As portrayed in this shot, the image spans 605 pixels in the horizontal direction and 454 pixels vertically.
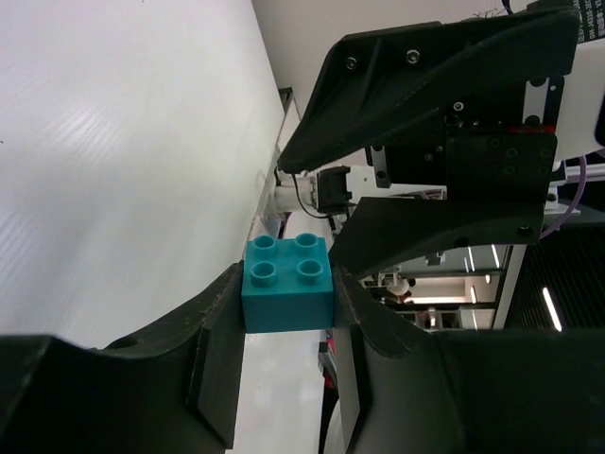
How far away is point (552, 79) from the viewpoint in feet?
0.558

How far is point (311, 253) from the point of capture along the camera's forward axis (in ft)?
0.458

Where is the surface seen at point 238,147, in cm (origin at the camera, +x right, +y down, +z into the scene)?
(-10.7, -12.8, 58.7)

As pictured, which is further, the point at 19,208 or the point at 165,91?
the point at 165,91

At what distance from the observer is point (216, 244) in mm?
498

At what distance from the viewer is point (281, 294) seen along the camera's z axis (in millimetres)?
123

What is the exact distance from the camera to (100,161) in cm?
31.1

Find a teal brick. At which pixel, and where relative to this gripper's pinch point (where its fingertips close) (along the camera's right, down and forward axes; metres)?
(286, 281), offset (0.000, 0.000, -0.022)

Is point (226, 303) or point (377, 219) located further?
point (377, 219)

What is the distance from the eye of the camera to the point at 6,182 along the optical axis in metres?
0.235

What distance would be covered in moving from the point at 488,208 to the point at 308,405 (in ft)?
2.676

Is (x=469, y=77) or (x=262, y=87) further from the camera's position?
(x=262, y=87)

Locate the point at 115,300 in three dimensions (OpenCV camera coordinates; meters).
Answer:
(-0.165, 0.063, 0.318)

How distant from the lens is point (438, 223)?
199mm

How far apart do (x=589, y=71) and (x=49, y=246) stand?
13.30 inches

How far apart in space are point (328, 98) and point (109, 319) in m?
0.263

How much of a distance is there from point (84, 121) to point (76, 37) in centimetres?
6.7

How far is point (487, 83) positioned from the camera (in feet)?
0.482
